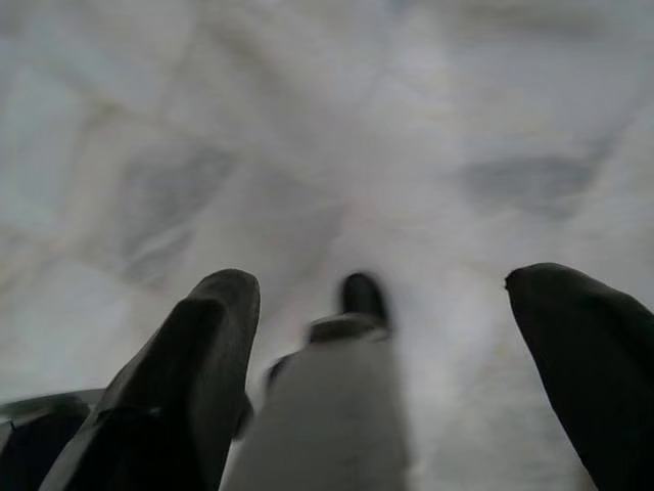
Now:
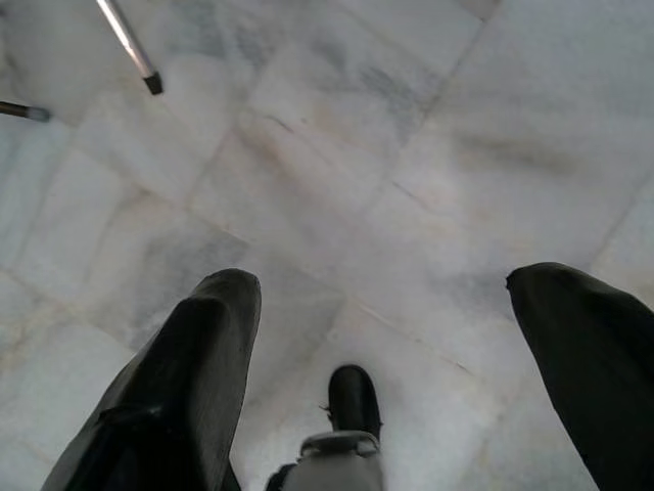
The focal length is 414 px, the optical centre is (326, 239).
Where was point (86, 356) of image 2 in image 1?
[78, 292]
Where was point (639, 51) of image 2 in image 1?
out of view
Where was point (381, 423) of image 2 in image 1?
[394, 329]
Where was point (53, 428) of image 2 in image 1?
[59, 365]
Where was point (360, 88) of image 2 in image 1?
out of view
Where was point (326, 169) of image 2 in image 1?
[313, 61]
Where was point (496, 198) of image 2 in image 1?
[506, 78]
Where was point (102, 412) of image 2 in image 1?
on the gripper
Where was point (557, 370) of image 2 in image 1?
on the gripper
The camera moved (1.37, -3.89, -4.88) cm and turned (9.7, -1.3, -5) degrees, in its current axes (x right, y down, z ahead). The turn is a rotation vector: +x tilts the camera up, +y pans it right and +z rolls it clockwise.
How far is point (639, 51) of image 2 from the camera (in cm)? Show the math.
Same point in image 1: out of view, so can't triangulate
Estimated depth: about 62.5 cm
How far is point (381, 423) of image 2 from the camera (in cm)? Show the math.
Same point in image 1: (394, 329)
Lens distortion: small
Without the rotation = (394, 329) rotated by (-9.7, 1.3, 5) degrees = (396, 413)
Shift in x = 396 - 381 = 15 px
Pixels from centre = 396 - 326 = 70 px
Depth = (focal length * move right - pixels from centre * move ahead) / shift = (414 * 1.37 - 70 * (-4.88)) / 15 = (567.18 - (-341.6)) / 15 = 908.78 / 15 = 60.6 cm
